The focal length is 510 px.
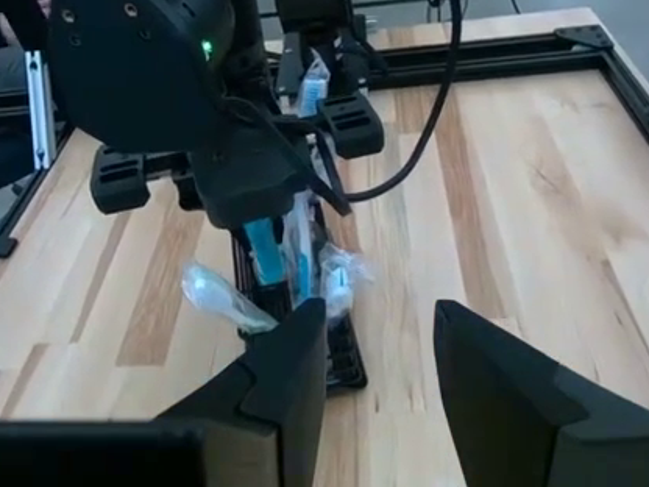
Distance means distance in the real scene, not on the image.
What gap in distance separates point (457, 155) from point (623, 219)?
18.2 centimetres

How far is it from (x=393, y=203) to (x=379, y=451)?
257 millimetres

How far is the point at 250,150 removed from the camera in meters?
0.266

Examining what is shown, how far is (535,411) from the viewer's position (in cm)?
6.2

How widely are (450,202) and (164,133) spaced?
1.227 feet

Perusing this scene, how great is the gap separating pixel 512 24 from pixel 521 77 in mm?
139

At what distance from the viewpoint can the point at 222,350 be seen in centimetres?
44.1

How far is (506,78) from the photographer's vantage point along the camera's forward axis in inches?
26.06

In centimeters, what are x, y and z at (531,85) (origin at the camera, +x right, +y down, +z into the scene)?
(26.9, -20.6, 64.6)

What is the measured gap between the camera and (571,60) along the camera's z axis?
64.9cm

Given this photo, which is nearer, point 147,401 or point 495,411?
point 495,411

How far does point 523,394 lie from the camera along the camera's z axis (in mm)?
66

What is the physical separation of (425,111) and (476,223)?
0.674 ft

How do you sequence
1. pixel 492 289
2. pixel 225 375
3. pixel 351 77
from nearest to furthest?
1. pixel 225 375
2. pixel 492 289
3. pixel 351 77

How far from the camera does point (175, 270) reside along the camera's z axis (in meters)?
0.511

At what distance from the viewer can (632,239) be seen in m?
0.460

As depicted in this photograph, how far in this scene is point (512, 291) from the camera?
441 mm

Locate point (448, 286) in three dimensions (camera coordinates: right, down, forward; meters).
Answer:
(0.112, 0.038, 0.454)

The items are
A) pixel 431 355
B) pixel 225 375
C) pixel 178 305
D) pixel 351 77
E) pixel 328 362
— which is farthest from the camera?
pixel 351 77

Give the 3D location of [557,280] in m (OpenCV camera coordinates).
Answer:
(0.206, 0.032, 0.442)

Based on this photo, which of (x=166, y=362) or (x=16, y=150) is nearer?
(x=166, y=362)

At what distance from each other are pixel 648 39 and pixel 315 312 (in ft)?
9.171
